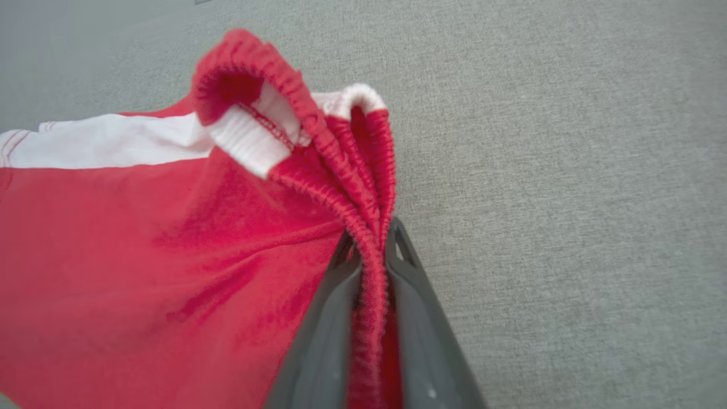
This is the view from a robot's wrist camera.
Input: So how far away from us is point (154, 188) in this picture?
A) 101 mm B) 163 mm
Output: B) 163 mm
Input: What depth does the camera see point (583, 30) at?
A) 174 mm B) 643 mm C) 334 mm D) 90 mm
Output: A) 174 mm
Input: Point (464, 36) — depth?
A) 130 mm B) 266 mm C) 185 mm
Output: C) 185 mm
